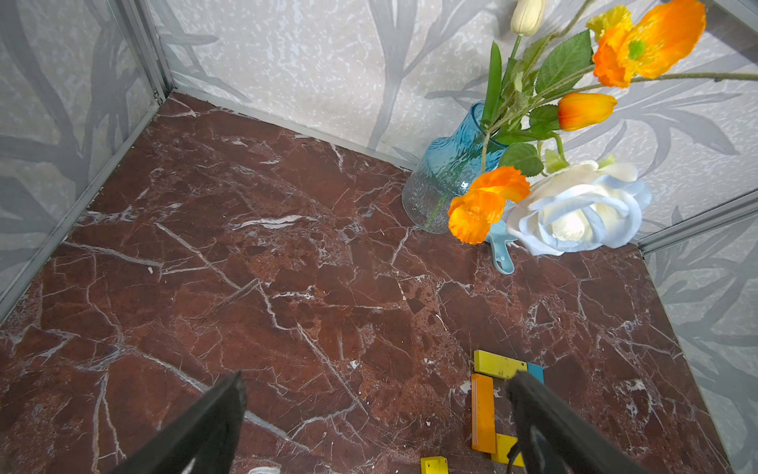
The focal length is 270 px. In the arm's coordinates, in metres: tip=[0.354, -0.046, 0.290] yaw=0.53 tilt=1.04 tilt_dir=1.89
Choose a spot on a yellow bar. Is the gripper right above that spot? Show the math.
Yellow bar: at (490, 364)
Where the gripper would land: (303, 399)
Gap right in the image ≈ 0.273 m
Gap up in the image ≈ 0.043 m
Image right, in the arm's axes = (cos(yaw), sin(yaw)) = (cos(0.53), sin(0.53)) = (0.863, 0.506)
Image up, in the arm's axes = (-sin(yaw), cos(yaw)) = (-0.506, 0.863)
Move = gap right × image right + gap up × image up = 0.273 × (0.863, 0.506) + 0.043 × (-0.506, 0.863) = (0.214, 0.175) m
Goal = tip + move = (0.354, -0.046) + (0.214, 0.175) = (0.568, 0.129) m
Distance to move = √(0.214² + 0.175²) = 0.276 m
Lined up (within 0.02 m)? 0.276 ≥ 0.02, so no
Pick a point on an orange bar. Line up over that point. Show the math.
Orange bar: at (483, 389)
Where the gripper would land: (303, 399)
Gap right in the image ≈ 0.251 m
Gap up in the image ≈ 0.012 m
Image right, in the arm's axes = (cos(yaw), sin(yaw)) = (cos(0.53), sin(0.53)) = (0.863, 0.506)
Image up, in the arm's axes = (-sin(yaw), cos(yaw)) = (-0.506, 0.863)
Move = gap right × image right + gap up × image up = 0.251 × (0.863, 0.506) + 0.012 × (-0.506, 0.863) = (0.211, 0.137) m
Goal = tip + move = (0.354, -0.046) + (0.211, 0.137) = (0.565, 0.091) m
Distance to move = √(0.211² + 0.137²) = 0.252 m
Already lined up (within 0.02 m)? 0.252 ≥ 0.02, so no
